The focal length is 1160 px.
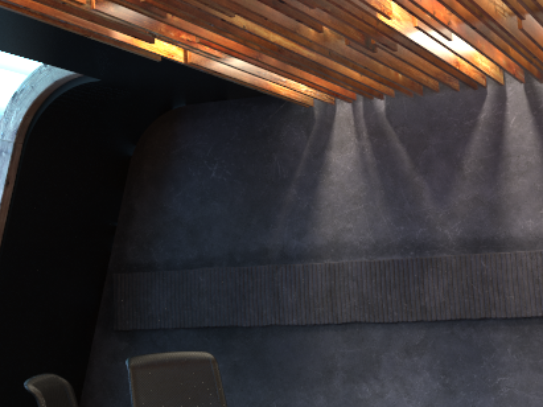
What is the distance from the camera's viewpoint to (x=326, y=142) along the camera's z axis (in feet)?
29.9

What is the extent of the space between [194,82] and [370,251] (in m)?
1.84

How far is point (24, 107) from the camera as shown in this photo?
324 inches

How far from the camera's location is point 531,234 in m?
8.48

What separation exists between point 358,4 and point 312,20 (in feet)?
1.45

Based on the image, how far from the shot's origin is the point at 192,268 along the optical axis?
9496 mm

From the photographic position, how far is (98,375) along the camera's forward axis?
9772mm

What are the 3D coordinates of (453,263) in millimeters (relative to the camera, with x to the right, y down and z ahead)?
(1311, 414, 8665)

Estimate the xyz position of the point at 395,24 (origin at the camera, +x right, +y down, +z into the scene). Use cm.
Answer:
(70, -99, 646)

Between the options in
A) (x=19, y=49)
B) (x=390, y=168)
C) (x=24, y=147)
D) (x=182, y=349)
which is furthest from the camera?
(x=182, y=349)

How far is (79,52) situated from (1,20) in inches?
38.2

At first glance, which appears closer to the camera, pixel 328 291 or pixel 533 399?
pixel 533 399

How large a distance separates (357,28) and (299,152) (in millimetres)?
2952

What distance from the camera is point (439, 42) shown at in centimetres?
685

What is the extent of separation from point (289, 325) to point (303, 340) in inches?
5.8

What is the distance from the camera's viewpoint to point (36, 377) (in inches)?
195

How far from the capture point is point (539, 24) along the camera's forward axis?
6.48m

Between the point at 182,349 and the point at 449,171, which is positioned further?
the point at 182,349

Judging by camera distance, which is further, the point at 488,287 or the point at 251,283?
the point at 251,283

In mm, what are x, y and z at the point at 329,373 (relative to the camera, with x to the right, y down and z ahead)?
(423, 1230, 9016)

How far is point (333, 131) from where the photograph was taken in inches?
358

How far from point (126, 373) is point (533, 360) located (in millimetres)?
3229

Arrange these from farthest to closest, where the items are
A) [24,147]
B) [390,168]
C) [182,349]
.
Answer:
[182,349], [390,168], [24,147]
